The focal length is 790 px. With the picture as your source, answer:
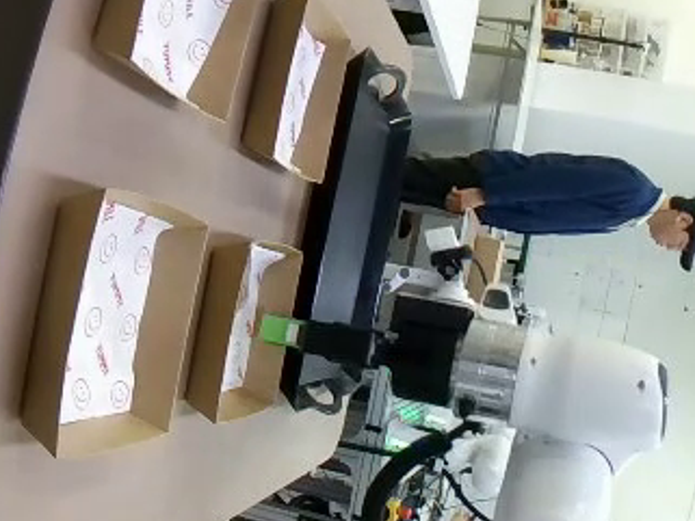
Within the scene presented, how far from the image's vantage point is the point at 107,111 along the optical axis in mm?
426

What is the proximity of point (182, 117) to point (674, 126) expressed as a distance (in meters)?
4.244

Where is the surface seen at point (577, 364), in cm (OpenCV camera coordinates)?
(18.5, 8.3, 61.0)

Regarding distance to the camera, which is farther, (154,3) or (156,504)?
(156,504)

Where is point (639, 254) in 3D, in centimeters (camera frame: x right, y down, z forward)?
(185.7, -5.2, 476.3)

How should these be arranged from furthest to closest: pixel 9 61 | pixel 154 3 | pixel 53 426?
pixel 154 3, pixel 53 426, pixel 9 61

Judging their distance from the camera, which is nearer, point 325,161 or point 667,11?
point 325,161

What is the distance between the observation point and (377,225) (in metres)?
1.041

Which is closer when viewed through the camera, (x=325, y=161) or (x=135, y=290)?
(x=135, y=290)

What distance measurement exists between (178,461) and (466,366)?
24.4 cm

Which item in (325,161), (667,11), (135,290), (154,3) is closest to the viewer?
(154,3)

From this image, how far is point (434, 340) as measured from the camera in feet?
2.099

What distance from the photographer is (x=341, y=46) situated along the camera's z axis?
75.7 cm

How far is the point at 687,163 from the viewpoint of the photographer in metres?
4.408

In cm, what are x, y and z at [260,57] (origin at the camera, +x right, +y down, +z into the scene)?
(-7.0, -16.1, 60.7)

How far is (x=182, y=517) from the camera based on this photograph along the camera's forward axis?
0.620 m

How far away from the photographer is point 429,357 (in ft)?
2.099

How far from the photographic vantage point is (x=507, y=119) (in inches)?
173.30

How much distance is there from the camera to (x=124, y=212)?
0.465m

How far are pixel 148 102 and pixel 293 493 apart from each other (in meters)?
2.209

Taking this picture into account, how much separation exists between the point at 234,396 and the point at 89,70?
343 millimetres

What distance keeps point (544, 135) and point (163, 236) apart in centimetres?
437.4

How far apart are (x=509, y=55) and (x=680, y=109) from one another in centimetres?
105.1
